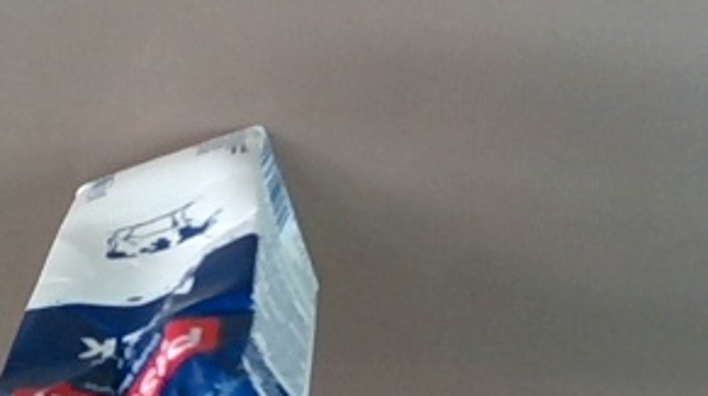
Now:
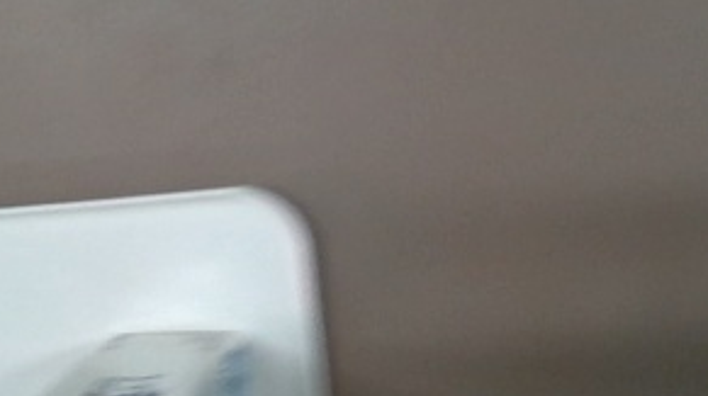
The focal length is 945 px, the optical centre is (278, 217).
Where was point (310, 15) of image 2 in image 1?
out of view
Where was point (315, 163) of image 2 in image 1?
out of view
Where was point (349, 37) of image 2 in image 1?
out of view
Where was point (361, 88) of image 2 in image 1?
out of view
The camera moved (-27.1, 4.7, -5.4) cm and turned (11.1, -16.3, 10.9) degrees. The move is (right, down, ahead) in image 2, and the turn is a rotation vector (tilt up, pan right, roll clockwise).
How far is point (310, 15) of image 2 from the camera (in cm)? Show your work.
In image 1: out of view, so can't triangulate
Depth by eye ≈ 44.3 cm
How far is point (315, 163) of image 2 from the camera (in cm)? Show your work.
In image 1: out of view, so can't triangulate
Depth by eye ≈ 45.4 cm
